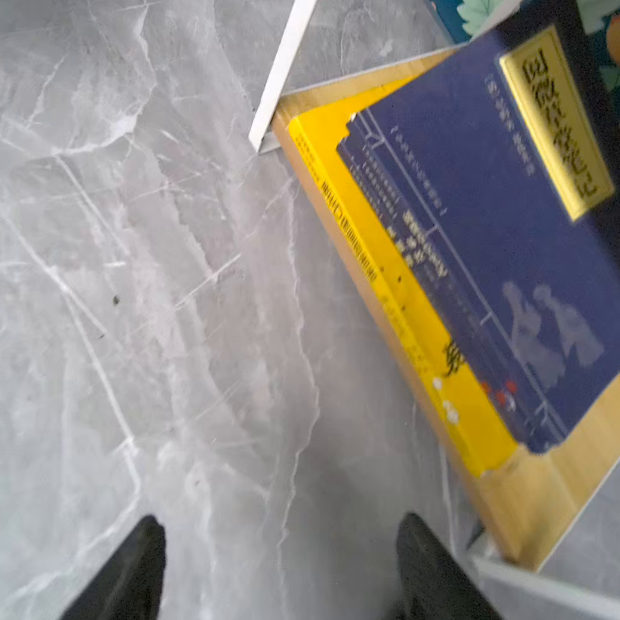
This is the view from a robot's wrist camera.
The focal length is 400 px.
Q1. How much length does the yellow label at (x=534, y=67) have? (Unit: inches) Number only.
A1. 3.6

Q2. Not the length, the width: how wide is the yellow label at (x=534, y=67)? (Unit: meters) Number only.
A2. 0.033

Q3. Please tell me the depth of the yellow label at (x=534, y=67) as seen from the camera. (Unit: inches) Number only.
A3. 8.5

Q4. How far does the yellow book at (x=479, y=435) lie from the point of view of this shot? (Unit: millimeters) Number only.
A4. 214

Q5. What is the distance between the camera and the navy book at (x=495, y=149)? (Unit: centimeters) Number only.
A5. 21.8

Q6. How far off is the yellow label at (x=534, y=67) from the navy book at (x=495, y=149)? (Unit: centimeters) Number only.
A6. 4.4

